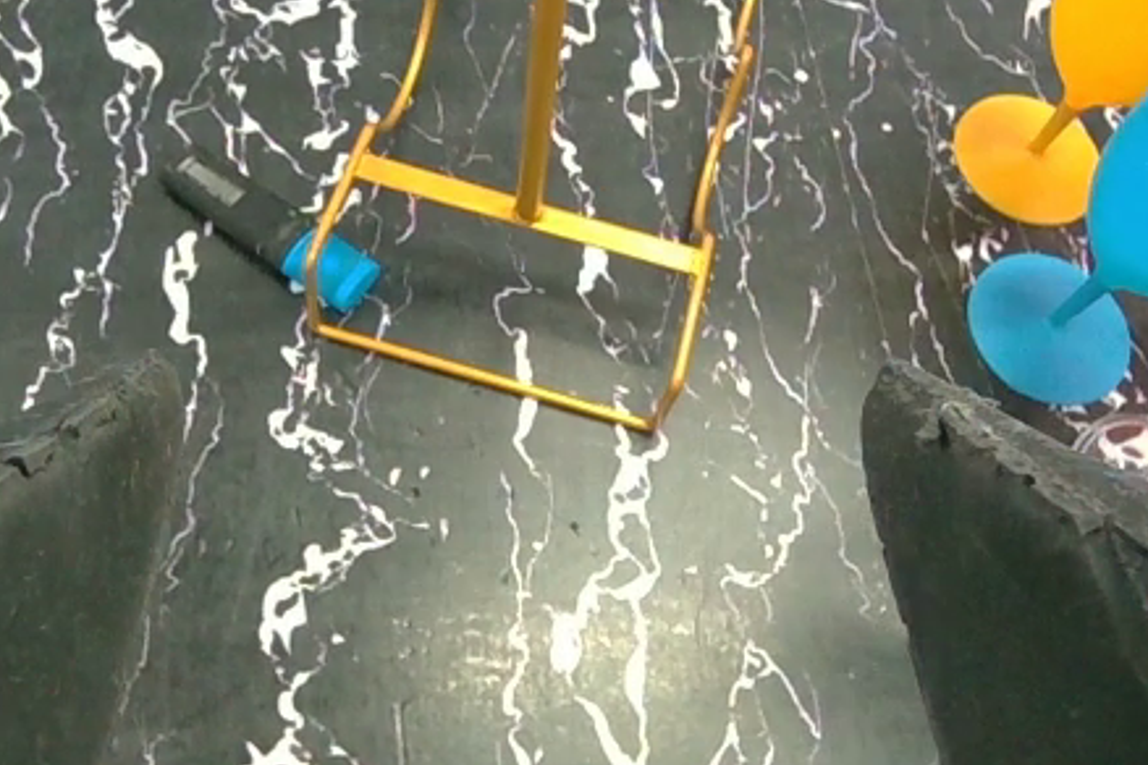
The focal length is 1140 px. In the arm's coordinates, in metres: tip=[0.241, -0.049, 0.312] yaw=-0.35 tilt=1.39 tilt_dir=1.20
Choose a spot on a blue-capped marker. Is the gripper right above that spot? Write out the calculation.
Blue-capped marker: pixel (208, 187)
Going straight down, the gripper lands at: (446, 701)
Error right in the image ≈ -0.112 m
Error up in the image ≈ 0.205 m
Image right, in the arm's axes = (cos(yaw), sin(yaw)) = (cos(-0.35), sin(-0.35)) = (0.939, -0.343)
Image up, in the arm's axes = (-sin(yaw), cos(yaw)) = (0.343, 0.939)
Move = error right × image right + error up × image up = -0.112 × (0.939, -0.343) + 0.205 × (0.343, 0.939) = (-0.035, 0.231) m
New position = tip + move = (0.241, -0.049) + (-0.035, 0.231) = (0.206, 0.182) m
Distance to move = √((-0.035)² + 0.231²) = 0.234 m
Lined up (within 0.02 m)? 0.234 ≥ 0.02, so no
